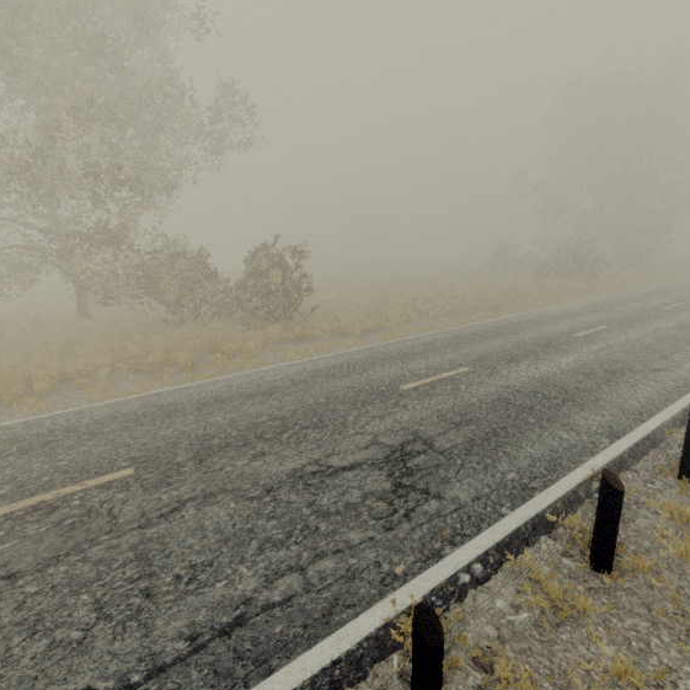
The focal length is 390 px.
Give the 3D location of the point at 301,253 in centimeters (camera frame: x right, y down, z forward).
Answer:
(-182, -378, 1624)

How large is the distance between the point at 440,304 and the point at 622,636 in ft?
55.3

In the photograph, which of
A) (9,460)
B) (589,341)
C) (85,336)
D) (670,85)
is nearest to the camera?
(9,460)

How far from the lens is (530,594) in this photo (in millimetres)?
3756

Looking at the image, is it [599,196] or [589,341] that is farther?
[599,196]

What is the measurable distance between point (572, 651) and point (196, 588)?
327cm

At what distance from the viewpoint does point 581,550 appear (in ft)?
14.3

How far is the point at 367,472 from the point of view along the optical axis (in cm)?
542

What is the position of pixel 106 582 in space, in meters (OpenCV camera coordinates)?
(-2.27, 2.25, 3.68)

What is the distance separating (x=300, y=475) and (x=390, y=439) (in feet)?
5.39

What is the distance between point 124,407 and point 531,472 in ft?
24.5

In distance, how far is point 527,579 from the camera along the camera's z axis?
13.0 ft

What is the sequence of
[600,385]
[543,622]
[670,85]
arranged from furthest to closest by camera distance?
[670,85] > [600,385] > [543,622]

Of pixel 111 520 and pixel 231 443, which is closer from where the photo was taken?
pixel 111 520

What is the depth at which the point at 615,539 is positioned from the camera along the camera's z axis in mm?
3971

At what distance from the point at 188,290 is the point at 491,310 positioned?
45.5 feet

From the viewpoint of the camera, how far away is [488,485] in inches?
205

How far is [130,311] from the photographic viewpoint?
787 inches

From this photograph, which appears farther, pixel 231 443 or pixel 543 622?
pixel 231 443

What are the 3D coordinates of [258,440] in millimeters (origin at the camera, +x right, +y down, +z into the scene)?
(-1390, 1532, 6262)

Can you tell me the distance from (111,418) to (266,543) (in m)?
4.82
